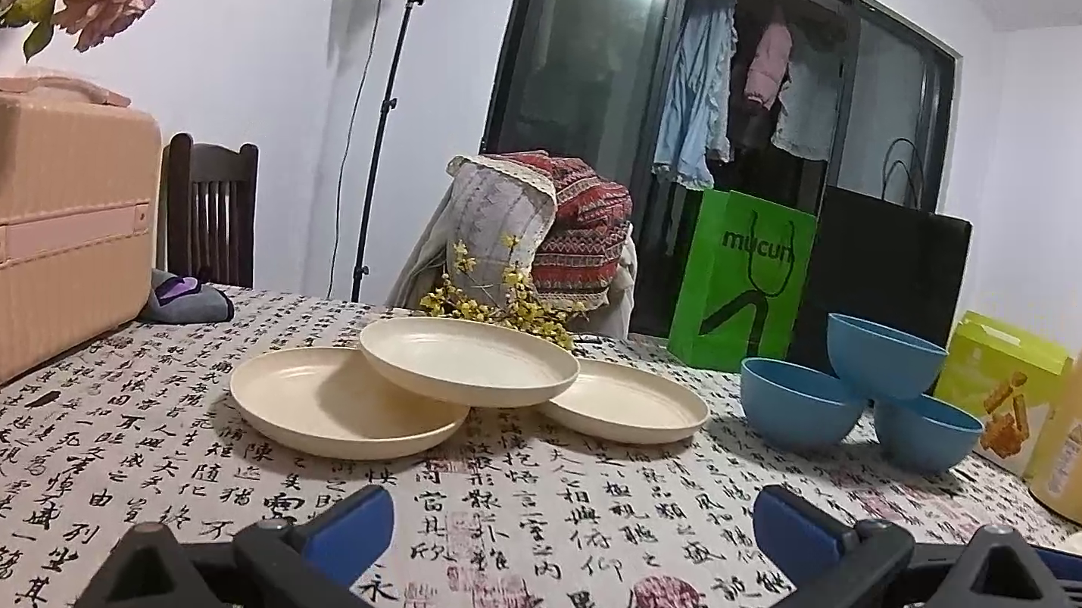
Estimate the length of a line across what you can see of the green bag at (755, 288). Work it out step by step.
Physical size ≈ 19.8 cm
Edges: (684, 271), (799, 300)
Size in the image = √((799 - 684)² + (300 - 271)²) = 119 px
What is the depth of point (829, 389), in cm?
62.8
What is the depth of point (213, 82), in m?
0.89
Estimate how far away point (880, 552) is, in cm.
8.3
